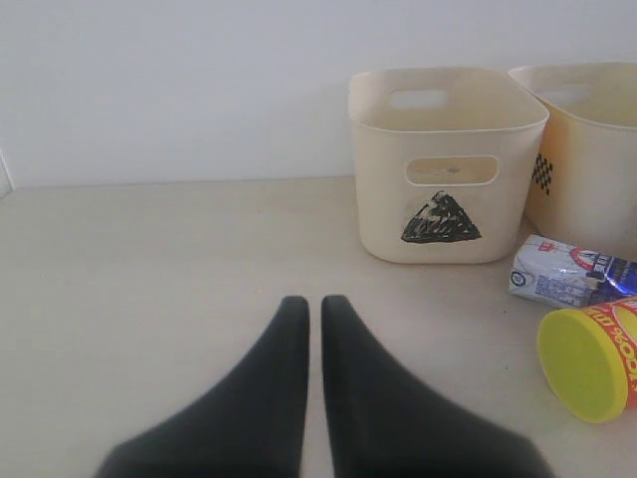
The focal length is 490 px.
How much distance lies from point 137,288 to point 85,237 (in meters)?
0.135

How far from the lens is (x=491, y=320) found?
0.406 meters

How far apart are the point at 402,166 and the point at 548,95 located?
0.313 meters

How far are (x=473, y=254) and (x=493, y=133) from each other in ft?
0.406

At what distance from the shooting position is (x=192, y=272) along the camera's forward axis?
19.01 inches

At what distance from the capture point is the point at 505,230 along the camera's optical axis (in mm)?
455

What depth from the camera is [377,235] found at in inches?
18.55

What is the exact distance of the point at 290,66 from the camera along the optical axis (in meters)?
0.607

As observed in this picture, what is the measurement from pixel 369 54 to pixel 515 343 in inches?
14.86

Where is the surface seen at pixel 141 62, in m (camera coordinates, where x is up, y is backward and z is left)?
(0.189, -0.606, 0.213)

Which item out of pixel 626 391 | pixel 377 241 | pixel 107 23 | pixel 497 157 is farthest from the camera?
pixel 107 23

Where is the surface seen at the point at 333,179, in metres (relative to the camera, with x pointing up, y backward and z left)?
(0.050, -0.664, -0.024)

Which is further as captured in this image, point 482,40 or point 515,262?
point 482,40

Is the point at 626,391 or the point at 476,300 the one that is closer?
the point at 626,391

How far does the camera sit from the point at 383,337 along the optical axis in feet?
1.284

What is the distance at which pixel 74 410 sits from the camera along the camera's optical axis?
342 millimetres

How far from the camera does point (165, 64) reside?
60.7 cm

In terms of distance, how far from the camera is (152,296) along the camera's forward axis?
1.482 feet

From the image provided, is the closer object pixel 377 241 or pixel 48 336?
pixel 48 336

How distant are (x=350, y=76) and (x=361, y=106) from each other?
0.141 feet

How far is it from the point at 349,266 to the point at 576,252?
0.645 feet

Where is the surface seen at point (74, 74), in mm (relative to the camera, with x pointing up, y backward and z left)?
(176, -615, 300)

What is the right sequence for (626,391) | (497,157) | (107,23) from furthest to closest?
(107,23) → (497,157) → (626,391)
